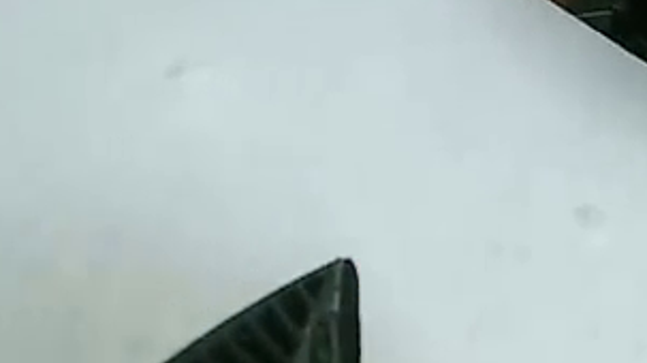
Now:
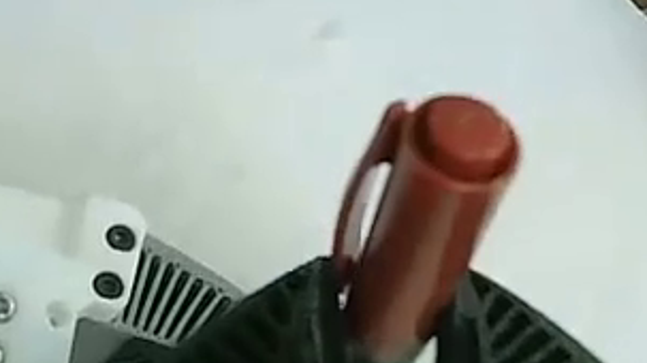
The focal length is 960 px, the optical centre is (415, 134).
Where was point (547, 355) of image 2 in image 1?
on the gripper
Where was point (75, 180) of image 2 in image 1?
out of view
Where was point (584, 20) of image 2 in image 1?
out of view
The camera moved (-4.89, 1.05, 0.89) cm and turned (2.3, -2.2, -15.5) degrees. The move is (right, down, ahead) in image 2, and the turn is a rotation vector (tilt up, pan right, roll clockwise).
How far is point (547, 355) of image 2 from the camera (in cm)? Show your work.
In image 1: it moves with the camera, so can't triangulate
Depth ≈ 11.4 cm
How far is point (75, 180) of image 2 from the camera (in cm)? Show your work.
In image 1: out of view, so can't triangulate
Depth ≈ 40.6 cm
